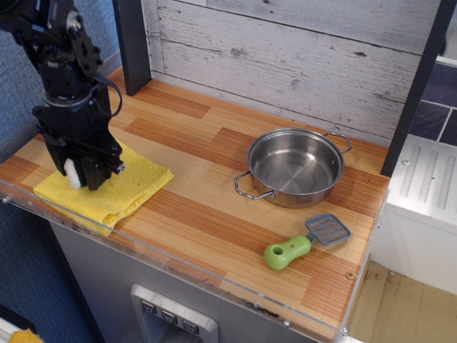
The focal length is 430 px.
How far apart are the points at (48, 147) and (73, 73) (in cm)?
11.0
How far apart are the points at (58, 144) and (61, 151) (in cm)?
1.2
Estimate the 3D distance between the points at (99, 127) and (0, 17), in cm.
17.0
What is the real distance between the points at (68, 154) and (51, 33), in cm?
17.8
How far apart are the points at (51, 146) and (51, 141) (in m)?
0.006
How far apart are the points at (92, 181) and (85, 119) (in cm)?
6.9
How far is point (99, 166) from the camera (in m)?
0.41
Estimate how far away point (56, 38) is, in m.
0.30
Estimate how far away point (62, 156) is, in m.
0.44
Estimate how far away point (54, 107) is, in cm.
36.1
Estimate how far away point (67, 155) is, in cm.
44.3
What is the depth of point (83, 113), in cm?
38.3
